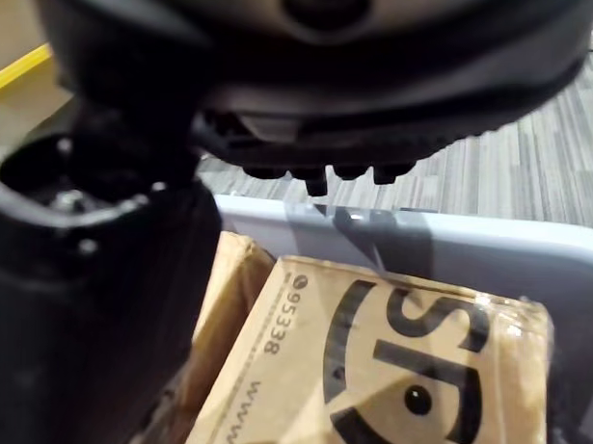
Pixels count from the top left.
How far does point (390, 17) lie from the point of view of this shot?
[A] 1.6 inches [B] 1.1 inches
[A] 1.6 inches
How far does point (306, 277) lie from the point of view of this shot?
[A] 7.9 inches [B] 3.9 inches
[A] 7.9 inches
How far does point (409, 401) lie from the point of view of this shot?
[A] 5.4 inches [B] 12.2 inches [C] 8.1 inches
[A] 5.4 inches
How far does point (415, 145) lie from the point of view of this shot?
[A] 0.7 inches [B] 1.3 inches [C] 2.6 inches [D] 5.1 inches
[C] 2.6 inches
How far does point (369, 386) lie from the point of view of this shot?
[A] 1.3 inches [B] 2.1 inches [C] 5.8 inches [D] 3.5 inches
[C] 5.8 inches
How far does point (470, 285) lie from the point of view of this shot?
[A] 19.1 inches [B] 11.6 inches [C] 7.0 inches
[C] 7.0 inches
